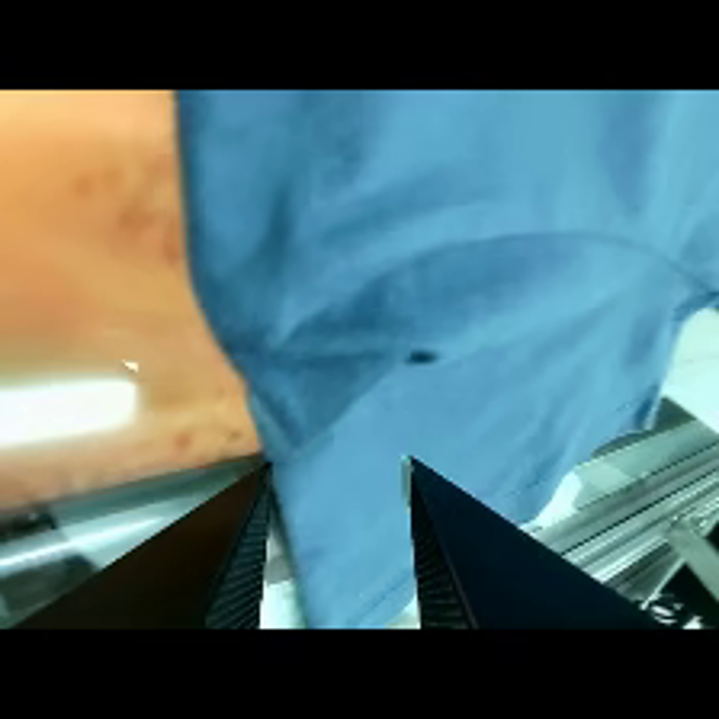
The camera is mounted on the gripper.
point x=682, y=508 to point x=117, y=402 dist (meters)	0.48
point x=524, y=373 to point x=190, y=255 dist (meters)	0.16
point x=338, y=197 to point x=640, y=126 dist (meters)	0.11
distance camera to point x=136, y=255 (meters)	0.16
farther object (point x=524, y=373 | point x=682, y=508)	point x=682, y=508
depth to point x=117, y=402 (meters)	0.18
